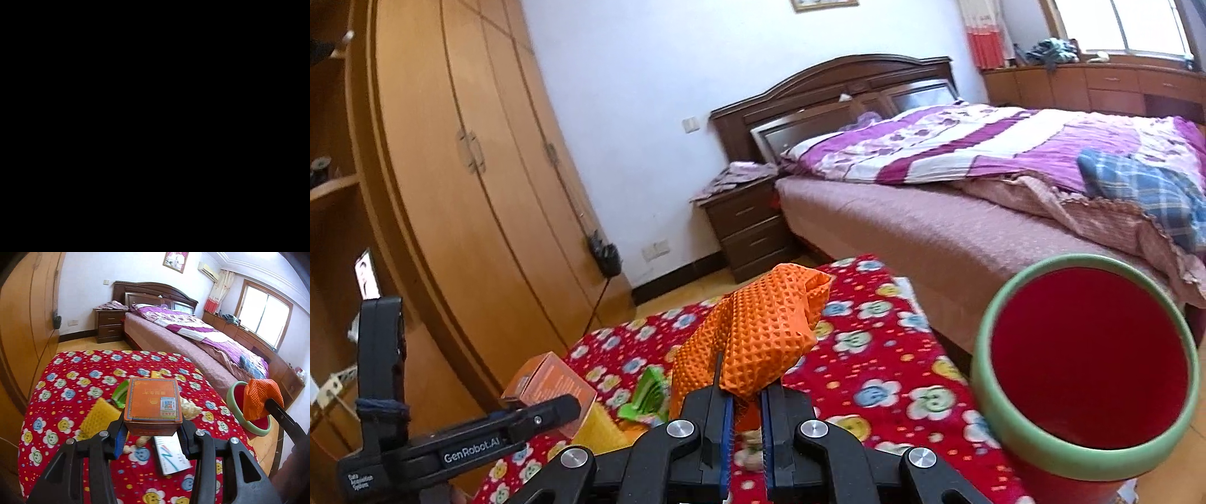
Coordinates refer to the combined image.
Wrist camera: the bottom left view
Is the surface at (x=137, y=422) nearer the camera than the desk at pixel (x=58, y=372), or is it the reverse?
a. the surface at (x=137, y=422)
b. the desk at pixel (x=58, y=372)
a

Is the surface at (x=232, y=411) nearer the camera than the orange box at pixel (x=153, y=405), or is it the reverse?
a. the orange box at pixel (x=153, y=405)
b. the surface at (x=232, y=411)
a

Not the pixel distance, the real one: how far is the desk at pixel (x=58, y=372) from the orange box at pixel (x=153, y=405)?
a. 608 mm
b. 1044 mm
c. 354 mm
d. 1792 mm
c

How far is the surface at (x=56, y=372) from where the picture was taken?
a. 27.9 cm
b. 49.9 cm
a

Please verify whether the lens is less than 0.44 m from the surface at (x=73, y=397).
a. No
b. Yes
b

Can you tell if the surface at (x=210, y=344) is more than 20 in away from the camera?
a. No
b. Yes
b

